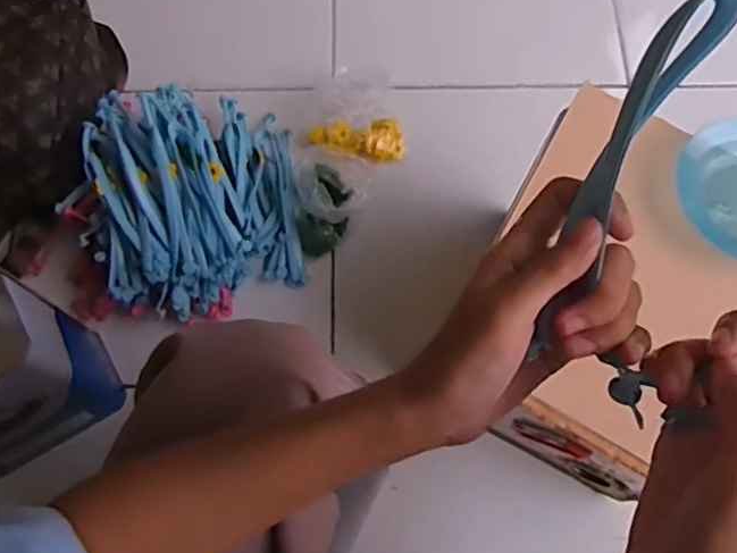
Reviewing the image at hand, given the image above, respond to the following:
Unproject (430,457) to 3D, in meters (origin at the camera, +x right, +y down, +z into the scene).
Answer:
(0.066, 0.191, 0.705)

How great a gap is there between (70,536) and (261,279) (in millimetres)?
481

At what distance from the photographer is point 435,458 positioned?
70.7 cm

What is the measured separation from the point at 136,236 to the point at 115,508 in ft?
1.440

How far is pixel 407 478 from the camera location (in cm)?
69.8

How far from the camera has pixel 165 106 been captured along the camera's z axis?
0.691 metres

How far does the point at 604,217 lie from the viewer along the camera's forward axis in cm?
26.2

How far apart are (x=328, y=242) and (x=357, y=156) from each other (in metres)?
0.110

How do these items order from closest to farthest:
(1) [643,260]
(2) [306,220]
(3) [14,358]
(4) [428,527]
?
1. (3) [14,358]
2. (1) [643,260]
3. (4) [428,527]
4. (2) [306,220]

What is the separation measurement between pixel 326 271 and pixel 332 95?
0.222 meters

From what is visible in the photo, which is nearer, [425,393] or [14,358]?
[425,393]

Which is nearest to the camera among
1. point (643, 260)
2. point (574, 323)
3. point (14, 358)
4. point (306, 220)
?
point (574, 323)

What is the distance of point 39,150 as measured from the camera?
69.9 cm

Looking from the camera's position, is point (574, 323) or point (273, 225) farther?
point (273, 225)

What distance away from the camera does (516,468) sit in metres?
0.702

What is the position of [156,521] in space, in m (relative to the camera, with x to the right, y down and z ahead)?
(-0.098, 0.113, 0.304)

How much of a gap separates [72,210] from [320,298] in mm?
299

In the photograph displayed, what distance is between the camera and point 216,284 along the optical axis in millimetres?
722

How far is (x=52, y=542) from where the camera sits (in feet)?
0.959

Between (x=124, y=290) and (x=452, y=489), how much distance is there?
407mm

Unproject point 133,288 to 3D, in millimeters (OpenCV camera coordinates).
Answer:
(-254, 13, 702)

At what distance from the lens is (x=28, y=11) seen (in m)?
0.713

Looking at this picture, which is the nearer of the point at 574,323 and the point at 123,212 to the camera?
the point at 574,323
